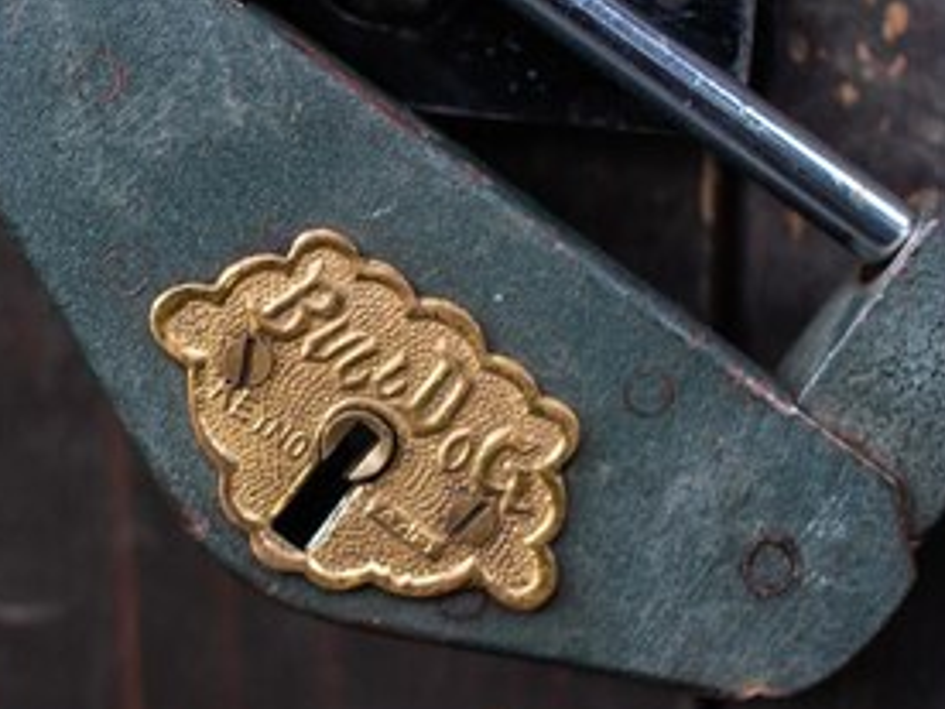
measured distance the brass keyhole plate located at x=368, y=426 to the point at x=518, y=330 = 1.6 cm
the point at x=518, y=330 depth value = 28.6 cm
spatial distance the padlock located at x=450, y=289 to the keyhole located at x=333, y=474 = 2.1 cm
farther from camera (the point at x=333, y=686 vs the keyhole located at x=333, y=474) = the point at x=333, y=686
